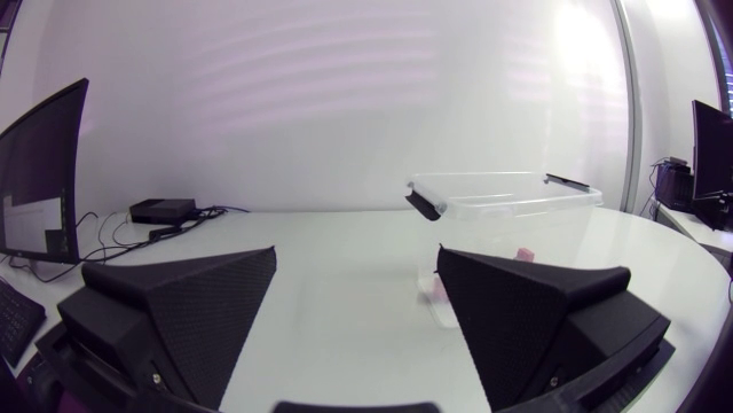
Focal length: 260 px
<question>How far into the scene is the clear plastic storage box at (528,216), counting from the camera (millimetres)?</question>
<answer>239</answer>
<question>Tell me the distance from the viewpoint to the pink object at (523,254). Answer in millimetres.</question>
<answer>263</answer>
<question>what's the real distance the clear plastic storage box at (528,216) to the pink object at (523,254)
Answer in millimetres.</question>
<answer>58</answer>
